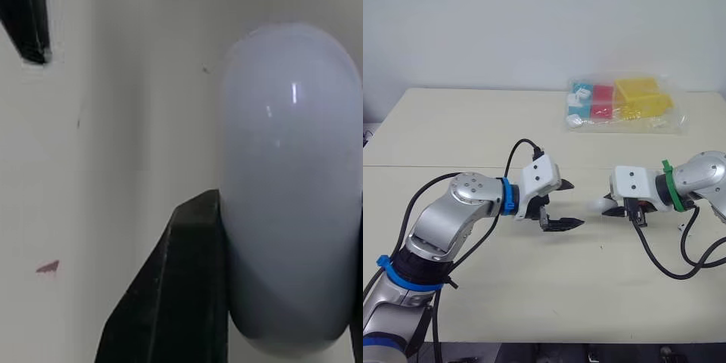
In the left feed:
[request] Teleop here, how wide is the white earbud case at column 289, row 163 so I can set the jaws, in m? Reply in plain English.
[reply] A gripper closing on the white earbud case at column 289, row 163 needs an opening of about 0.020 metres.
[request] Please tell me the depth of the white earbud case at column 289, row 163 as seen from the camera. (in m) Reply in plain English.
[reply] The distance between the lens and the white earbud case at column 289, row 163 is 0.070 metres.
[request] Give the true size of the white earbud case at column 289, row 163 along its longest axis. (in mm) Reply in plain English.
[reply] Physically, the white earbud case at column 289, row 163 is about 49 millimetres in length.
